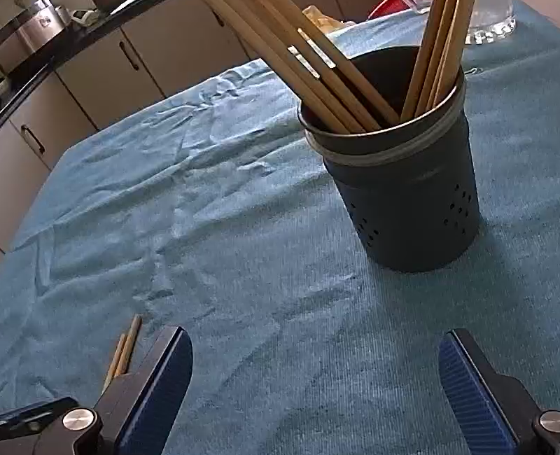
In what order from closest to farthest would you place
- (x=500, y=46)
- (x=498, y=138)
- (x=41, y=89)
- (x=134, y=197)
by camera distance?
1. (x=498, y=138)
2. (x=500, y=46)
3. (x=134, y=197)
4. (x=41, y=89)

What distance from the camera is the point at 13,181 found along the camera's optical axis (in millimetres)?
1191

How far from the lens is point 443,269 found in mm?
225

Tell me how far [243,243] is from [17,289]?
0.975 feet

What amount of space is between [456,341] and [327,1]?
1.429 m

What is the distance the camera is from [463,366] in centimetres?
9.2

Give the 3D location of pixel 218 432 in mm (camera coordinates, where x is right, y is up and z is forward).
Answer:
(-35, -112, 214)

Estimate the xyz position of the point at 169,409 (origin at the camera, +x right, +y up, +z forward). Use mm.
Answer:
(-28, -45, 97)

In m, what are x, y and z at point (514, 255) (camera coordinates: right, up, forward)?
(0.127, -0.016, 0.209)

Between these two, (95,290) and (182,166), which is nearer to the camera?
(95,290)

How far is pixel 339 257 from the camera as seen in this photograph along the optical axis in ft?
0.867

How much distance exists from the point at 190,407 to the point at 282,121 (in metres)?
0.267

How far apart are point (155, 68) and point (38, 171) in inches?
22.32

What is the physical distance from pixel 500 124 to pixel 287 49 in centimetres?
17.8

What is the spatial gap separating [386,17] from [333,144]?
392 mm

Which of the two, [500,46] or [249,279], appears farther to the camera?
[500,46]

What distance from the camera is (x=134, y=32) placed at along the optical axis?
4.510 ft

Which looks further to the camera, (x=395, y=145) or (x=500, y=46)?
(x=500, y=46)

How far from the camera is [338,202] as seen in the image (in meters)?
0.296

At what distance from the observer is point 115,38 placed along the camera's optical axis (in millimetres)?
1389

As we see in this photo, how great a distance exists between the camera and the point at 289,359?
0.751 feet

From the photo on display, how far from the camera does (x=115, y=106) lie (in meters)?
1.593

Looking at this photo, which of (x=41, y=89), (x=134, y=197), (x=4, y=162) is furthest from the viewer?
(x=41, y=89)
